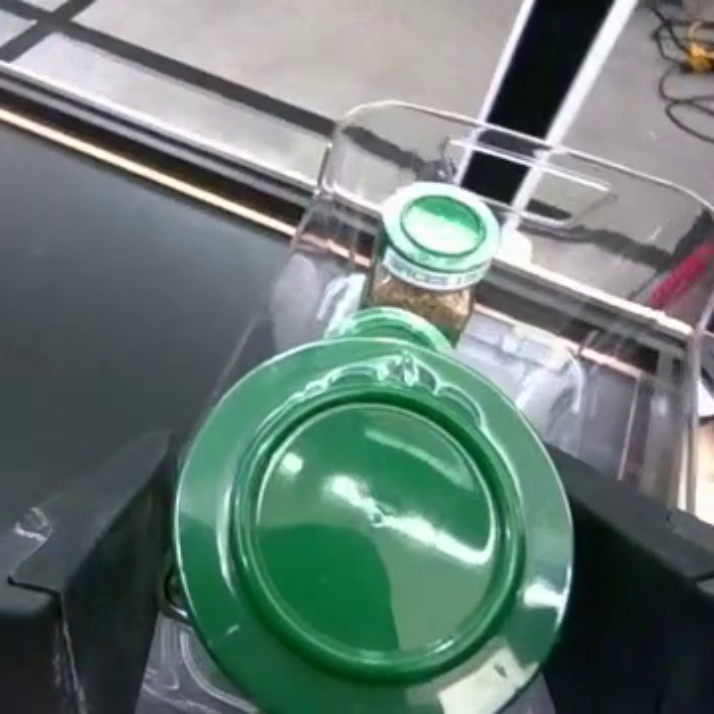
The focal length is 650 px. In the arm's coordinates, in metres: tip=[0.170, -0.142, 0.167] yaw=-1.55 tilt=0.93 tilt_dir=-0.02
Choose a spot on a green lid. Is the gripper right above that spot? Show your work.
Green lid: pixel (375, 504)
Spot straight below the gripper: (348, 463)
Offset right in the picture ≈ -0.002 m
Offset up in the picture ≈ -0.018 m
Picture right, in the arm's axes = (cos(yaw), sin(yaw)) = (cos(-1.55), sin(-1.55)) = (0.021, -1.000)
Picture up, in the arm's axes = (-sin(yaw), cos(yaw)) = (1.000, 0.021)
Move = offset right × picture right + offset up × picture up = -0.002 × (0.021, -1.000) + (-0.018) × (1.000, 0.021) = (-0.018, 0.002) m
Goal = tip + move = (0.170, -0.142) + (-0.018, 0.002) = (0.152, -0.140) m
Distance to move = √((-0.018)² + 0.002²) = 0.018 m
Lined up (within 0.02 m)? 0.018 < 0.02, so yes
